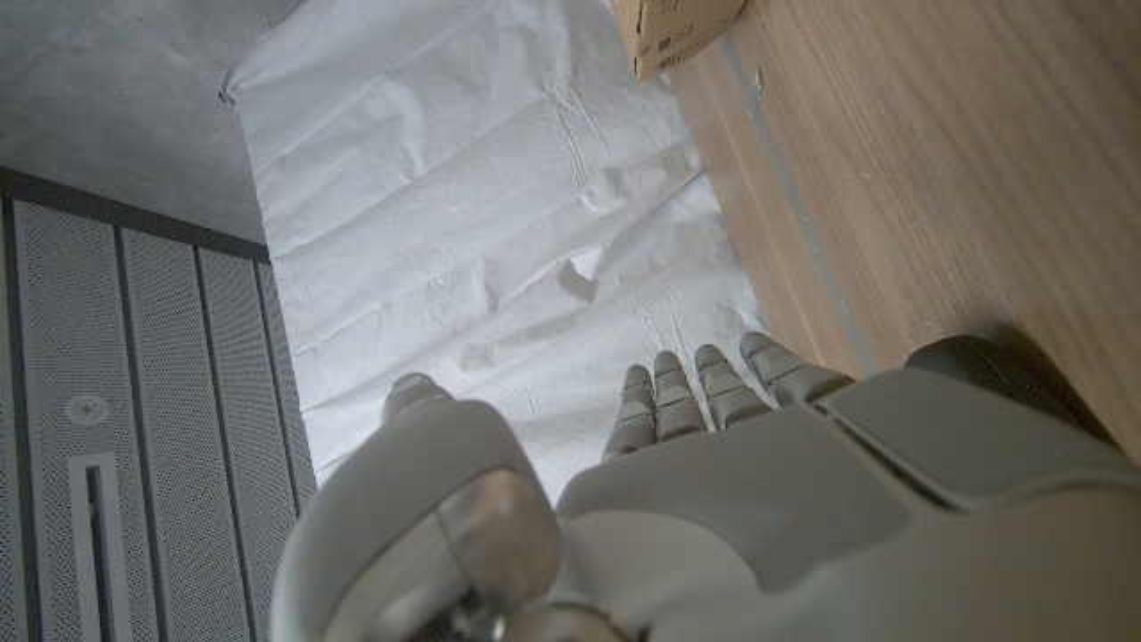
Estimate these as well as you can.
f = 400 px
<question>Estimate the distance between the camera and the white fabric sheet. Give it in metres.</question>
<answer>That's 0.712m.</answer>
